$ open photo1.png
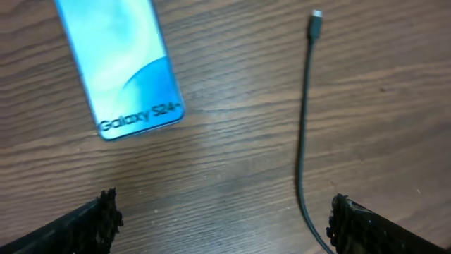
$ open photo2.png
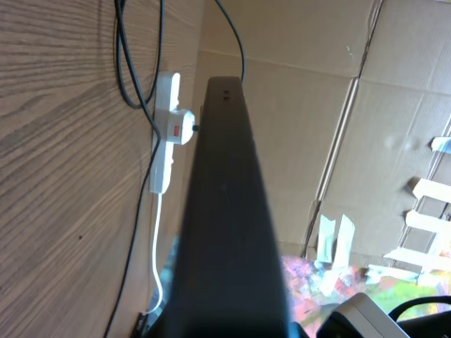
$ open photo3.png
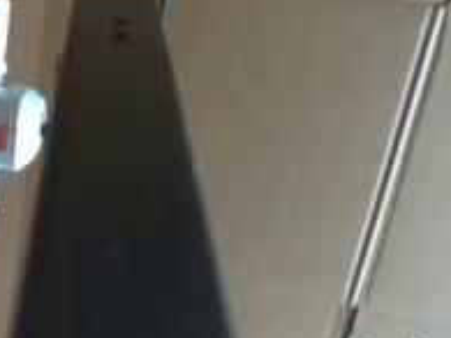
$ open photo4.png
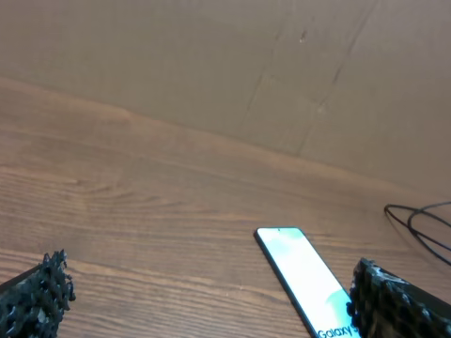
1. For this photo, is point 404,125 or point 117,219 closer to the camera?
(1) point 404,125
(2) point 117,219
2
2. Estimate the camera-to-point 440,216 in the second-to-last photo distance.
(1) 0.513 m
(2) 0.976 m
2
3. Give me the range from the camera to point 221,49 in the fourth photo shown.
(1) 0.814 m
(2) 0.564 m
2
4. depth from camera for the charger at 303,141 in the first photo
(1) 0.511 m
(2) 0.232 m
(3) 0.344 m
2
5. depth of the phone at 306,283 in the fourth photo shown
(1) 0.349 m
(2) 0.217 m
1
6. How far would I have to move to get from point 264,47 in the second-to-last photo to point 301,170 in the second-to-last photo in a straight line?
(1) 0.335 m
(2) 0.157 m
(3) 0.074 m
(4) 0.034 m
2
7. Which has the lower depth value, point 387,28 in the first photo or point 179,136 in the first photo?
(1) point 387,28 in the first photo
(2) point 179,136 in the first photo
2
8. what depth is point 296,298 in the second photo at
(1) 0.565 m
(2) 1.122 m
2
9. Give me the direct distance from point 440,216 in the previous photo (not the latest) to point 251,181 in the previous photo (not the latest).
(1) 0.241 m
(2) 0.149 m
1
